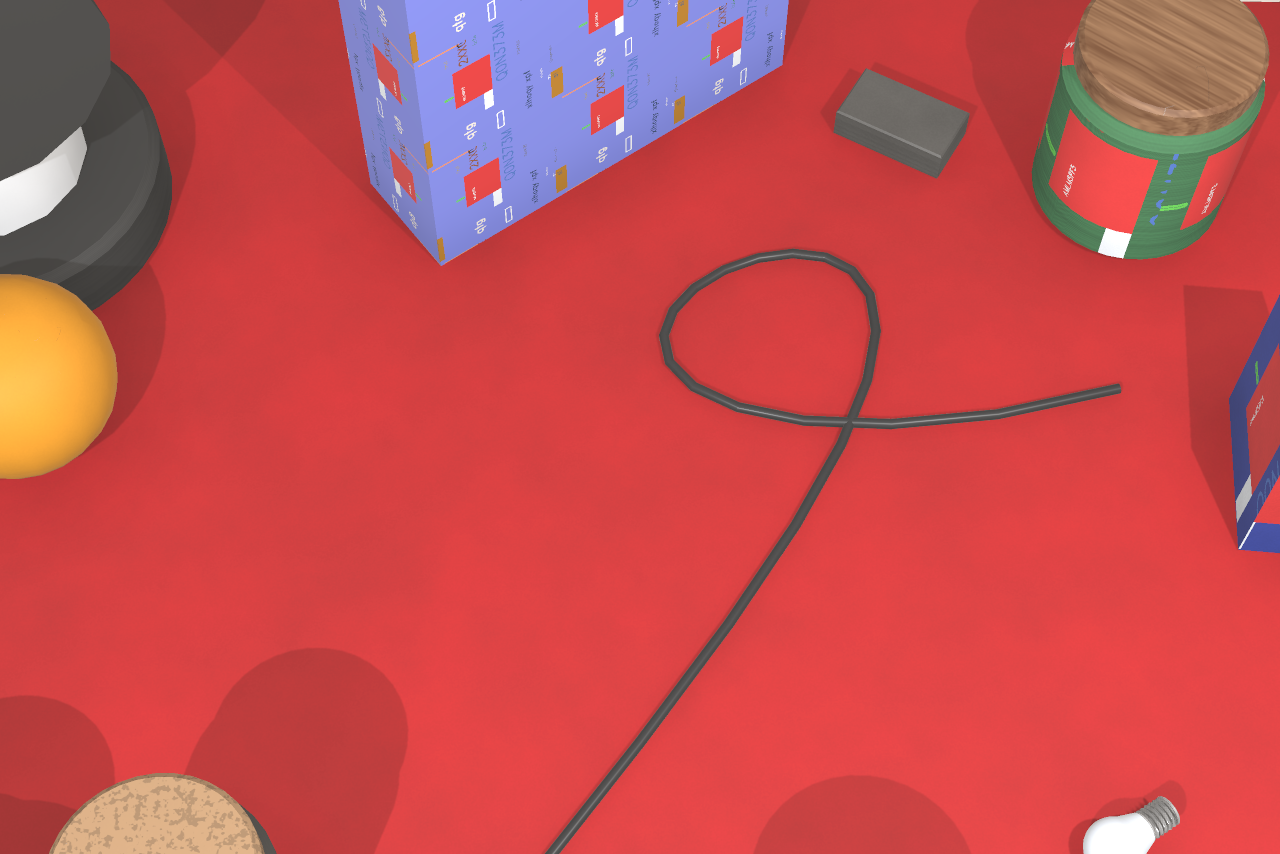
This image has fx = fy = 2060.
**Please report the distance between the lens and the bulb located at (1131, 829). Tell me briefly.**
I'd estimate 71.7 cm.

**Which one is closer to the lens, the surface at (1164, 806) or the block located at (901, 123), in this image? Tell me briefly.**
It looks like the surface at (1164, 806) is nearer.

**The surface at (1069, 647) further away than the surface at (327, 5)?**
no

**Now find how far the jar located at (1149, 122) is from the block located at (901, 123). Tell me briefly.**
Best guess: 12.5 cm.

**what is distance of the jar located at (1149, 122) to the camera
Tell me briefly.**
Looks like 78.8 cm.

